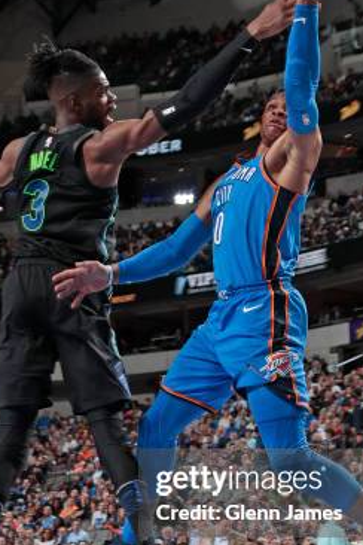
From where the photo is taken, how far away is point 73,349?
4.37 metres

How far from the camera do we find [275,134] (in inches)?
211

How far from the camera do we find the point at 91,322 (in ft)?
14.5

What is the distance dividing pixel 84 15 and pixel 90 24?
0.47 metres

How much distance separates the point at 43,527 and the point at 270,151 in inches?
469

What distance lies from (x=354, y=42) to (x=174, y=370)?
115ft

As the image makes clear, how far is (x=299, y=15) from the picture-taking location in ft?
14.9

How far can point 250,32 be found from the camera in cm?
446

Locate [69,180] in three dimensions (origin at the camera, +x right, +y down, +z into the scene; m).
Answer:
(-0.43, -0.35, 4.52)

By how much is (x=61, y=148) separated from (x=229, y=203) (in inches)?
39.6

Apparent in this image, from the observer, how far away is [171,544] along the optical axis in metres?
12.9

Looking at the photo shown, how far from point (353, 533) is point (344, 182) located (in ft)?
85.6

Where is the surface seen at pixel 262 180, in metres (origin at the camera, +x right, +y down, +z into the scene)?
(0.36, -0.40, 5.22)

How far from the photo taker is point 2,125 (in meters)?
43.0

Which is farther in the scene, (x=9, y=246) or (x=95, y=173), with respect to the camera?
(x=9, y=246)

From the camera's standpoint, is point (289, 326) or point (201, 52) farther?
point (201, 52)

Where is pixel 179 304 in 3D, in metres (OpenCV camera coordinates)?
(-0.07, 1.01, 37.14)

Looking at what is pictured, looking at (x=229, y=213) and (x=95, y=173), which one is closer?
(x=95, y=173)

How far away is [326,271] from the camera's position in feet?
106

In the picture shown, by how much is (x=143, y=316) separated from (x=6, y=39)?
13419 millimetres

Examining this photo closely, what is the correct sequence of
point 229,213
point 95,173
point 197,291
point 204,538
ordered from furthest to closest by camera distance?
point 197,291
point 204,538
point 229,213
point 95,173

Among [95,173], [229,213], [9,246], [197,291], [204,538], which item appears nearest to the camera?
[95,173]

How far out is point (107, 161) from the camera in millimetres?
4445
